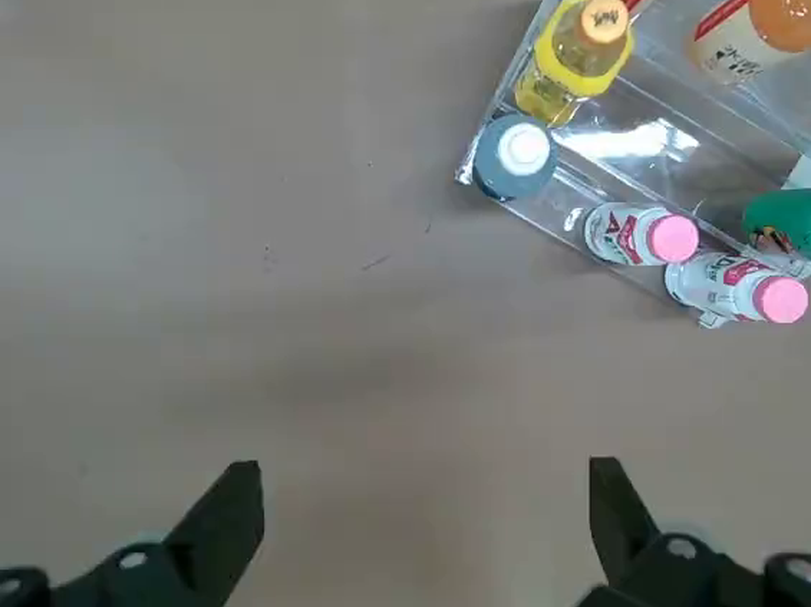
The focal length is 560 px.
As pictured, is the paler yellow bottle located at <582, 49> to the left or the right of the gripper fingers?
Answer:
right
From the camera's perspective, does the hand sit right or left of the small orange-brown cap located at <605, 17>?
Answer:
left
